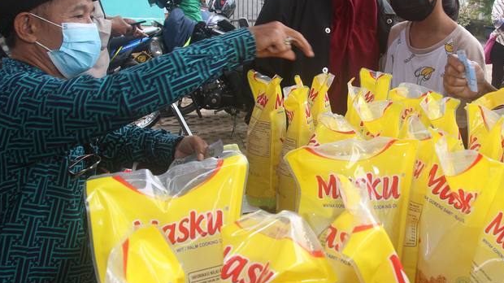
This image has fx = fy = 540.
If I'm looking through this camera, how far away is the motorcycle at <182, 37>? In mm, please. Answer: 3535
If I'm looking through this camera, how far away is the yellow cooking oil pouch at <419, 180>? In mm, please. Answer: 844
If I'm looking through this camera, how far away is the blue surgical face mask at <75, 48>? In mm, please. Answer: 1097
If I'm looking through this camera, how far away is the spot at <51, 8>? In mm, please. Answer: 1080
